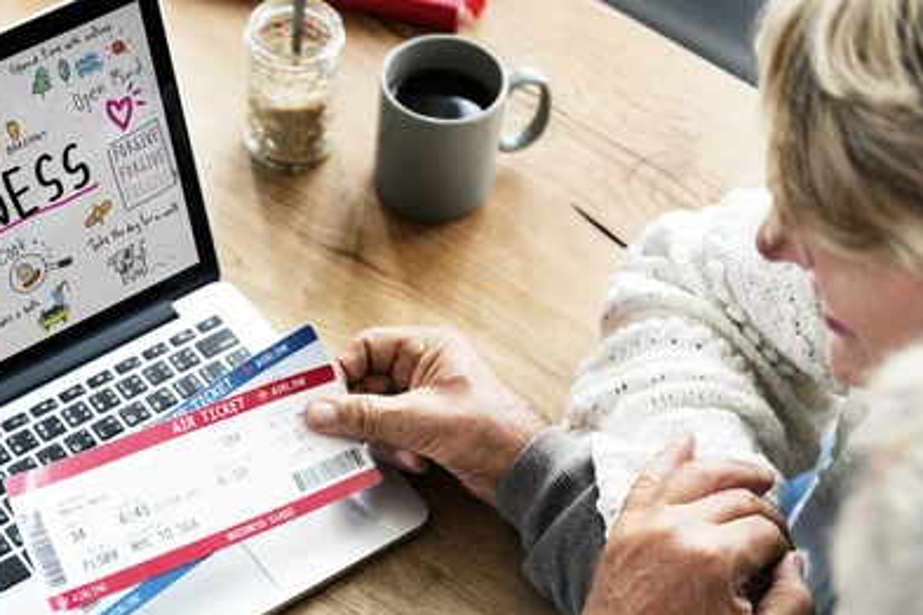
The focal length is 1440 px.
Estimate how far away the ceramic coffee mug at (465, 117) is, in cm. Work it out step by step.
Edges: (450, 34), (450, 222)
True size ≈ 15.1 cm
Size in the image = 222 - 34 = 188 px
Depth = focal length * true size / size in the image = 1440 * 15.1 / 188 = 115.7 cm
